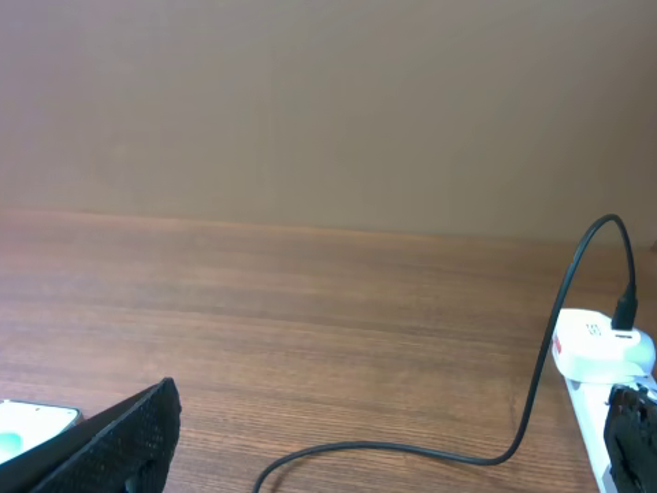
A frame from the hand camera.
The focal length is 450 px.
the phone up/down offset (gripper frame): down: 0.170 m
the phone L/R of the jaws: left
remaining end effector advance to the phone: 0.154 m
